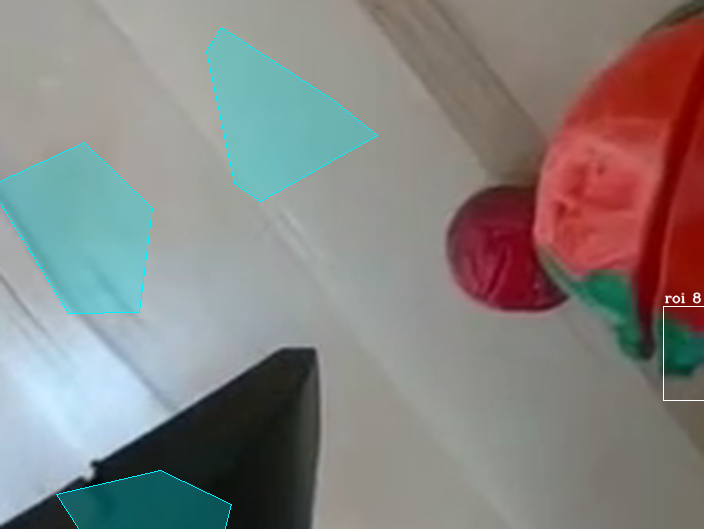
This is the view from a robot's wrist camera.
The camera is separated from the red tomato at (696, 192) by 12.4 cm.
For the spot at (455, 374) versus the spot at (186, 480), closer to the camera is the spot at (186, 480).
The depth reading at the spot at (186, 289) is 21.8 cm.
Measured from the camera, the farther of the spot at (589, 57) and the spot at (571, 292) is the spot at (589, 57).
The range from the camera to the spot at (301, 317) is 20.8 cm.
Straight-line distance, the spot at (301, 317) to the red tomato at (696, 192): 10.1 cm.
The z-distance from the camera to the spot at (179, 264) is 21.6 cm.
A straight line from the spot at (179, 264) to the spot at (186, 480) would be 14.3 cm long.
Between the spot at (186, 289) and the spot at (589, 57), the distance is 10.0 cm.
